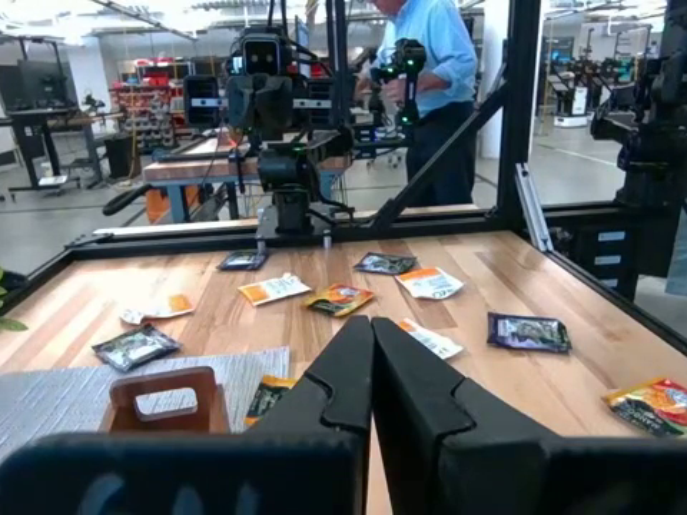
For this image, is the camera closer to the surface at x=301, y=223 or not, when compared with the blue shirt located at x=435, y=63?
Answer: yes
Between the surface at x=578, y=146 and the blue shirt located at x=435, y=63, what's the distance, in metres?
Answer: Best guess: 2.468 metres.
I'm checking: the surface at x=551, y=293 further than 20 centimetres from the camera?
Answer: yes
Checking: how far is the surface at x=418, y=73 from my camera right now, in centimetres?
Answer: It's 194.9 centimetres away.
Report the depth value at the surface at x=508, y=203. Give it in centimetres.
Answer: It's roughly 79.3 centimetres from the lens.
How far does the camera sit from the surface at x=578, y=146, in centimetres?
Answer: Approximately 385.1 centimetres.
